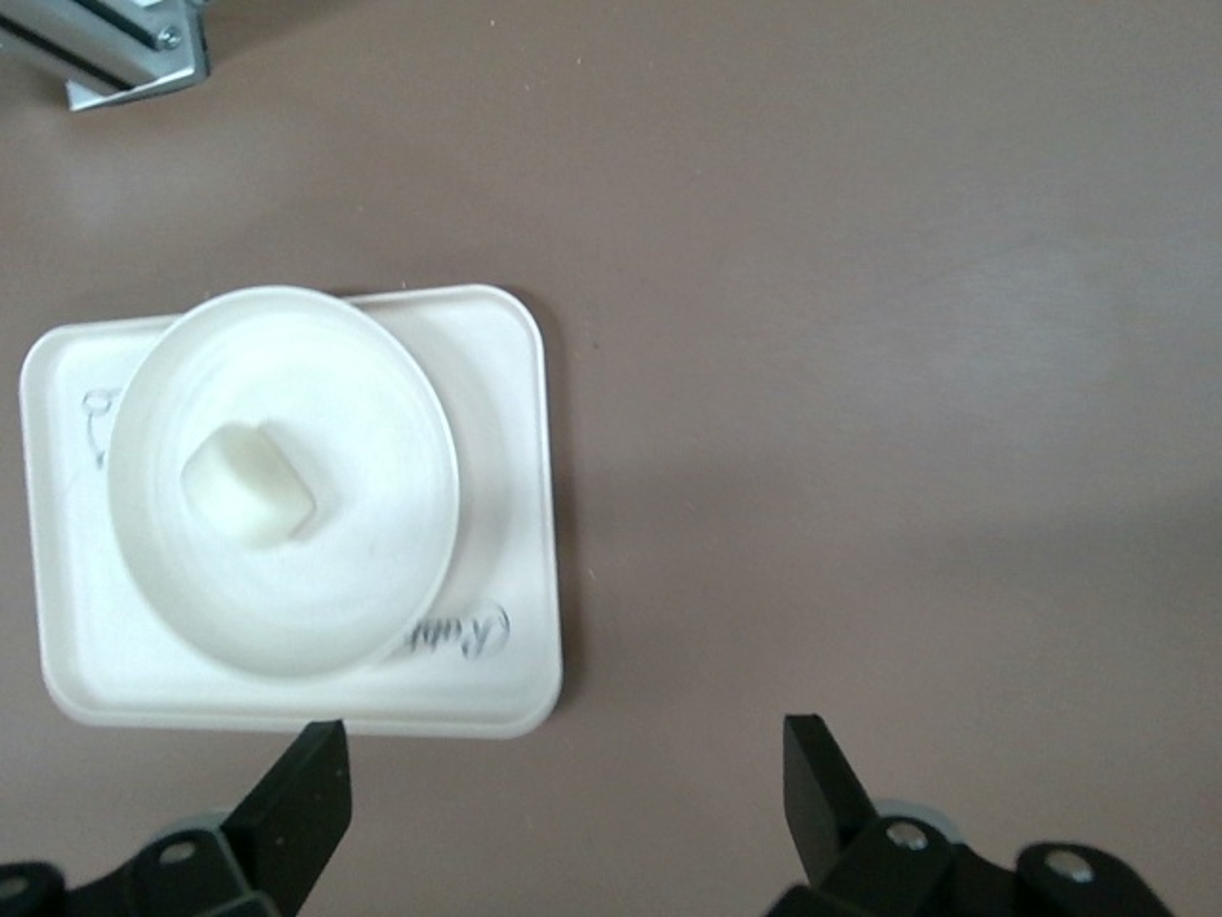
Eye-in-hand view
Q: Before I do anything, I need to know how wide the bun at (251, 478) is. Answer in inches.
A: 2.4 in
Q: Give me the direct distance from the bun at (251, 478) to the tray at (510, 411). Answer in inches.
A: 5.1 in
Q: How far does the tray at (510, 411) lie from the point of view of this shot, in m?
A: 0.357 m
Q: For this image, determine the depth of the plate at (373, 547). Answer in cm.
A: 37.3 cm
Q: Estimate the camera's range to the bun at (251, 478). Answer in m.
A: 0.355 m
